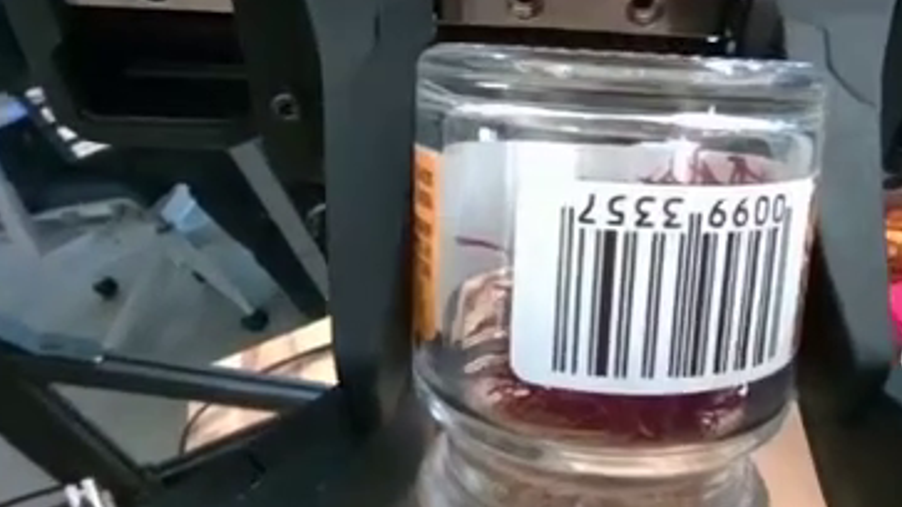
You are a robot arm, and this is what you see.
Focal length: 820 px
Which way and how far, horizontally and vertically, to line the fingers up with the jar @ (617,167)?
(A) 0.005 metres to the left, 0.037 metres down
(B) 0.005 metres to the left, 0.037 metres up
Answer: B
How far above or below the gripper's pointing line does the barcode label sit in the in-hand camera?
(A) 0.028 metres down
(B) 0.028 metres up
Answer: B
